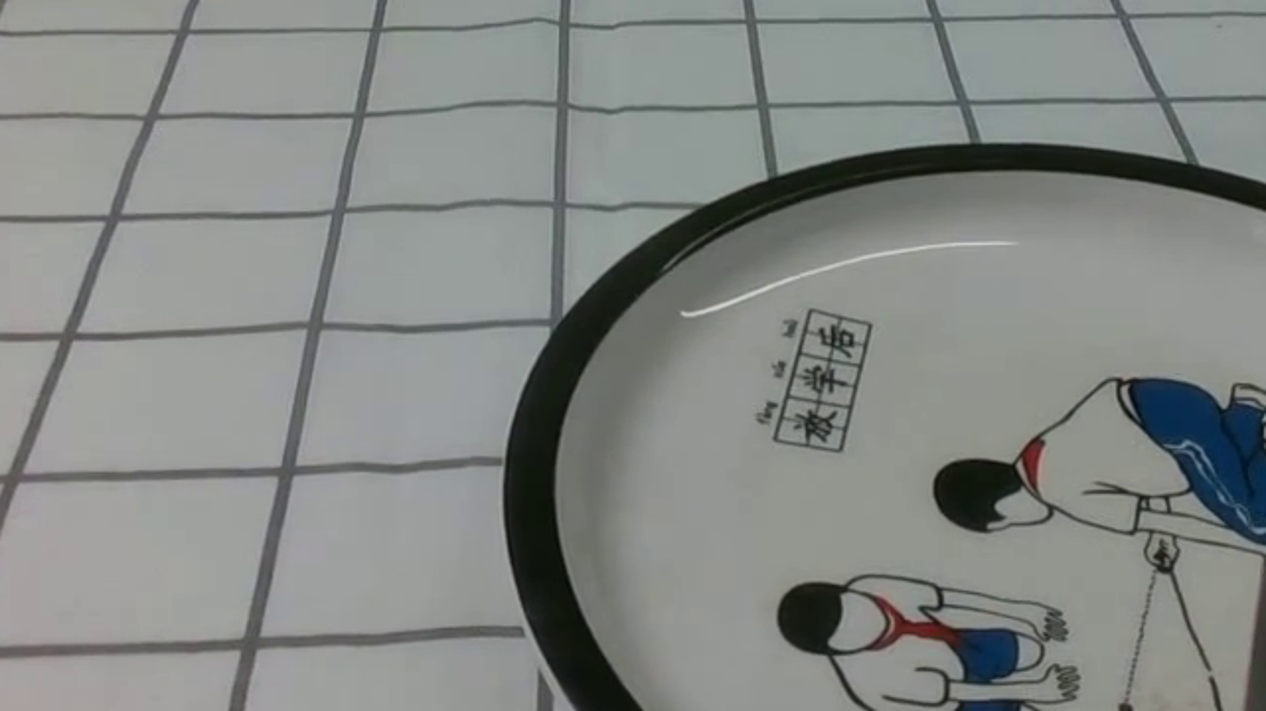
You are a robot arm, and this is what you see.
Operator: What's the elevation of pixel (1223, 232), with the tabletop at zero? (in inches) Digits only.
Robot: 0.7
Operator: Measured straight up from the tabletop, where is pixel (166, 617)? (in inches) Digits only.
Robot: 0.0
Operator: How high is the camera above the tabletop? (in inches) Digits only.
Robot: 8.9
